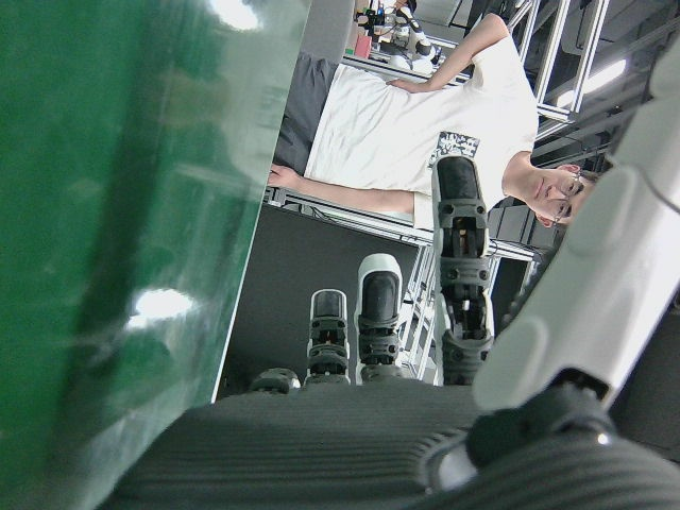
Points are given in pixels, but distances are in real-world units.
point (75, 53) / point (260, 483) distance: 3 inches
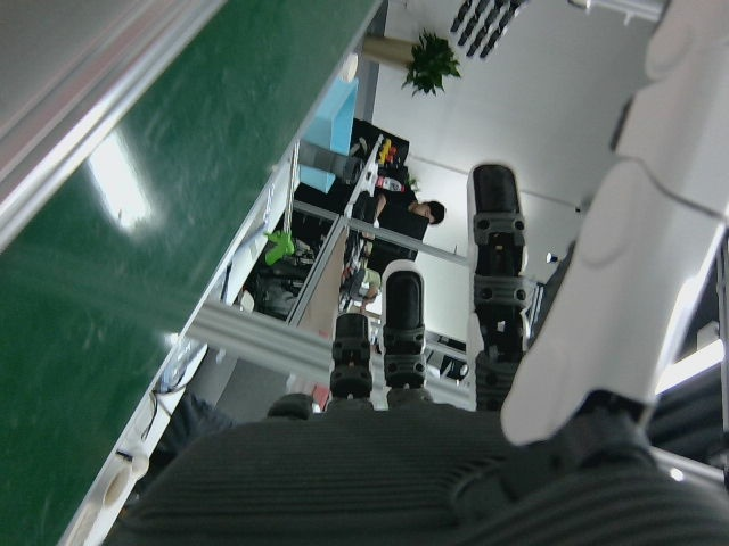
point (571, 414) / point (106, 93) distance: 13 inches
